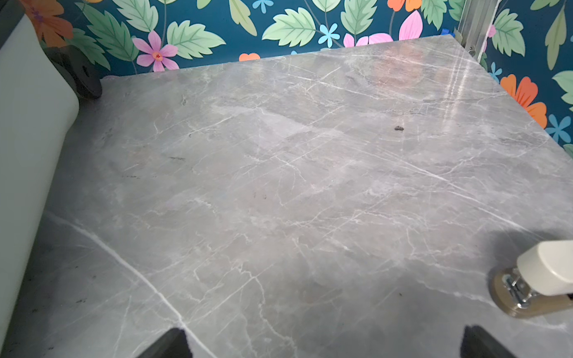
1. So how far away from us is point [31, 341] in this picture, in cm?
19.7
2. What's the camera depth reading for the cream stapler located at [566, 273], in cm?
12.0
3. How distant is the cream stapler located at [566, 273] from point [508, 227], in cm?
6.9
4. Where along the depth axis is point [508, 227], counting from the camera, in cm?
18.4
